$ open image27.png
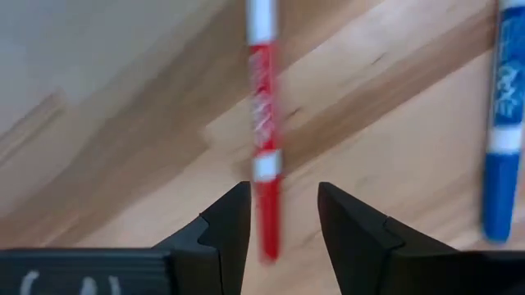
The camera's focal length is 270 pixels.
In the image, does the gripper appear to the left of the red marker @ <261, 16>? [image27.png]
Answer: No
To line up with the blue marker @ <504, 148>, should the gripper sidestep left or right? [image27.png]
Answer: right
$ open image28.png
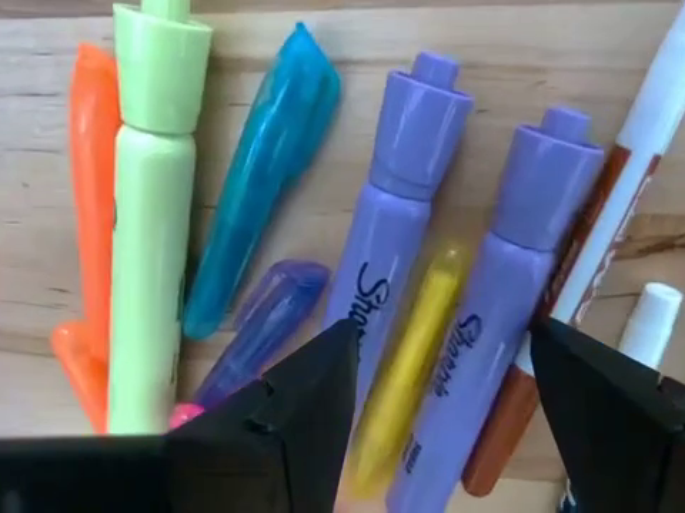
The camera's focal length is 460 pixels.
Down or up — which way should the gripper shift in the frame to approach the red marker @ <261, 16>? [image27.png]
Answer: up
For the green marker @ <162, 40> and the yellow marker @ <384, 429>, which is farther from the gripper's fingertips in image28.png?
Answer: green marker
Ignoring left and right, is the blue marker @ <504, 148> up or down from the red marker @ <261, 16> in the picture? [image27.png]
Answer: down
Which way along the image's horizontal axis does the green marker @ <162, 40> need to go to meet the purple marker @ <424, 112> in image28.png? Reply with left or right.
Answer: right
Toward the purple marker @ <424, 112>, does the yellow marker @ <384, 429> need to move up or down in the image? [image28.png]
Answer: up
